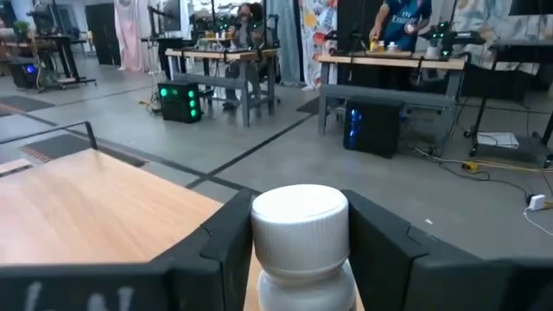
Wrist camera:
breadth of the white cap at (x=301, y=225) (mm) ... 28
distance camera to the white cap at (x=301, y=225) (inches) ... 3
